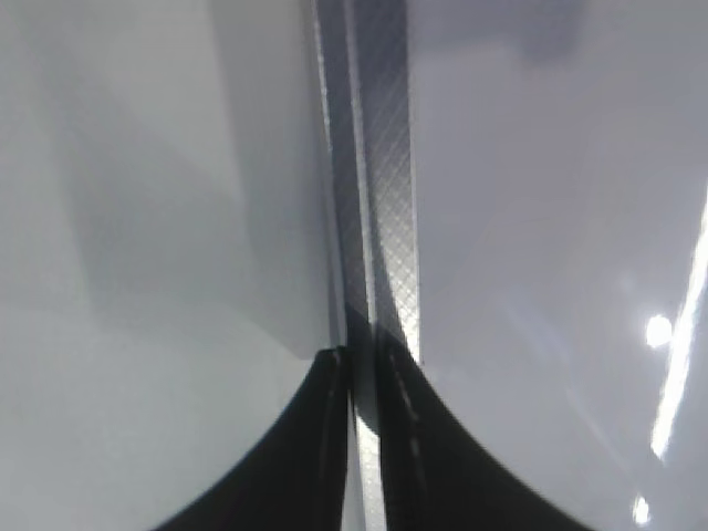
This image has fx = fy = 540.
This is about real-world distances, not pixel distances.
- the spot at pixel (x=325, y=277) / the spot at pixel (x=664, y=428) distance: 10.3 cm.
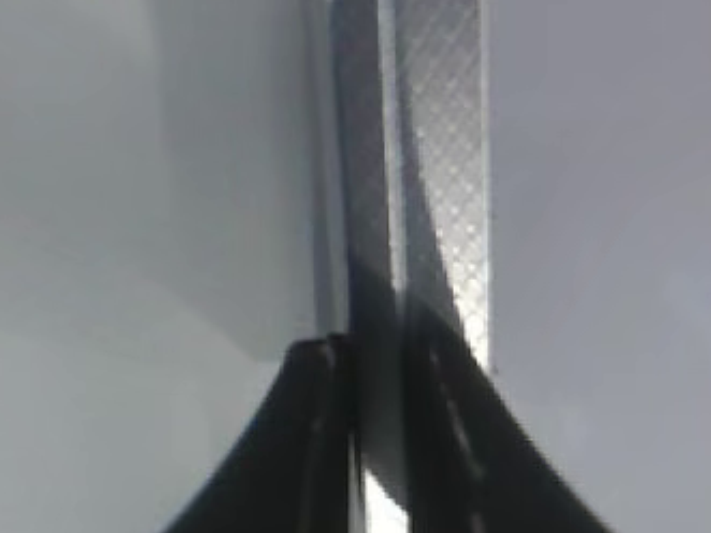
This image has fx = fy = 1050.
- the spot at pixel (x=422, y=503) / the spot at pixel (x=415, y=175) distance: 3.4 cm.
